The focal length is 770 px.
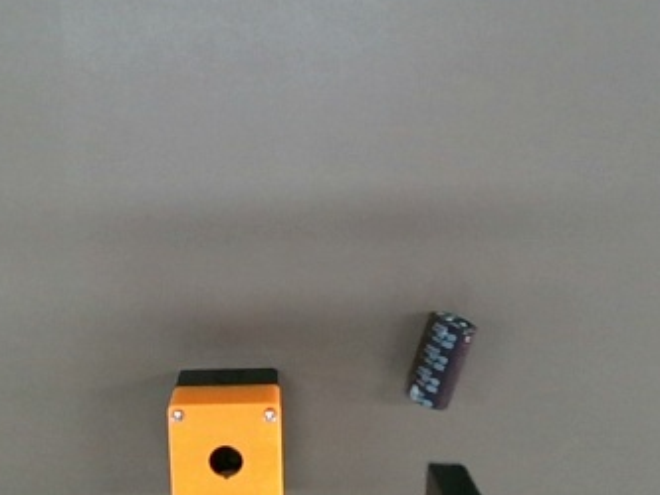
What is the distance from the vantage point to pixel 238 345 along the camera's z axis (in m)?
0.55

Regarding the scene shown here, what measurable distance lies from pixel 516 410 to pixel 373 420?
0.10m

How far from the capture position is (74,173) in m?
0.51

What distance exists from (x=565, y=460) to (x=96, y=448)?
345 mm

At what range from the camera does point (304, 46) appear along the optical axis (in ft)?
1.66

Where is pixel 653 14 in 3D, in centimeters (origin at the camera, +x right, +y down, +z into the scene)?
(21.3, -15.5, 52.1)

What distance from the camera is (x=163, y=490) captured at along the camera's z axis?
1.868 feet

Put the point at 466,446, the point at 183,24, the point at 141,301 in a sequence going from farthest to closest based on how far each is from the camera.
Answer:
the point at 466,446
the point at 141,301
the point at 183,24

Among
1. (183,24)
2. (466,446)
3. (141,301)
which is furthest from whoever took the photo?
(466,446)

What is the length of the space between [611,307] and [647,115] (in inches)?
5.36

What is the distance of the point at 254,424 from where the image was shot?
1.631 feet

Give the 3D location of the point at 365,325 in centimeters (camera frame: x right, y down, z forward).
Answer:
(2.4, 5.5, 55.3)

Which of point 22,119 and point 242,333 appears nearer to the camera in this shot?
point 22,119

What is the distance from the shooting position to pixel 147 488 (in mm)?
568

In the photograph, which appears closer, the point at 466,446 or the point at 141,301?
the point at 141,301

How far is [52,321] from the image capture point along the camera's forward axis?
0.53m

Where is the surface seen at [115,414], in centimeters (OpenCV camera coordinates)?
(-15.6, 12.2, 55.3)

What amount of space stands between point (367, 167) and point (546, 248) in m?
0.14

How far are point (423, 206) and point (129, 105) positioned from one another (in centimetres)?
21.2

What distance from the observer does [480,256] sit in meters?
0.55

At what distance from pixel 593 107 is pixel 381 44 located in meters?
0.15

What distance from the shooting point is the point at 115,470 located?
56.3cm

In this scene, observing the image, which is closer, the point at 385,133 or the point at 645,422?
the point at 385,133
